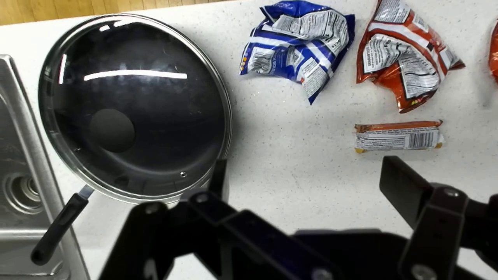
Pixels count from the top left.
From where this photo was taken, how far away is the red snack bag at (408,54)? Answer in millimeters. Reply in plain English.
The camera sees the red snack bag at (408,54) at a depth of 362 mm.
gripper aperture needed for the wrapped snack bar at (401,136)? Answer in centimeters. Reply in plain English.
The width of the wrapped snack bar at (401,136) is 4.1 cm.
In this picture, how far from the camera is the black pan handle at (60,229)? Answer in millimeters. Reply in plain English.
In this image, the depth of the black pan handle at (60,229) is roughly 466 mm.
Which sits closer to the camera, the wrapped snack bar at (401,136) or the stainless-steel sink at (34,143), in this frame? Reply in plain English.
Depth-wise, of the wrapped snack bar at (401,136) and the stainless-steel sink at (34,143), the nearer is the wrapped snack bar.
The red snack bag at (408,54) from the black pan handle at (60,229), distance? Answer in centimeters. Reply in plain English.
The red snack bag at (408,54) and the black pan handle at (60,229) sit about 57.9 cm from each other.
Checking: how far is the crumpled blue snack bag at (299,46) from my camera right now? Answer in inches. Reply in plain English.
The camera is separated from the crumpled blue snack bag at (299,46) by 15.0 in.
